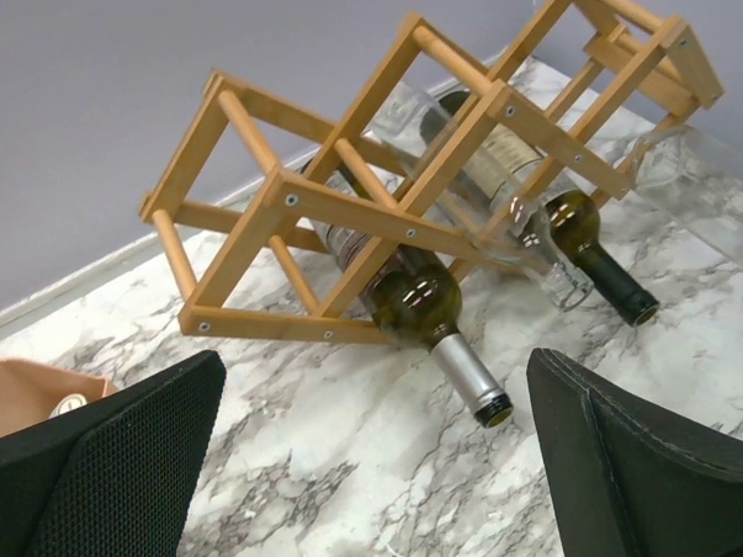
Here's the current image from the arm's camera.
If a plate must go to the right of both the marble at column 361, row 487 and the bottle at column 571, row 212 in the image, which one must it go beside, the bottle at column 571, row 212 or the marble at column 361, row 487?

the bottle

Cropping steadily from the left border, which object starts losing pixels first: the marble at column 361, row 487 or the bottle at column 571, row 212?

the marble

Zoomed in at the bottom of this image and scrolling up, which of the marble at column 361, row 487 or the bottle at column 571, row 212 comes into view first?

the marble

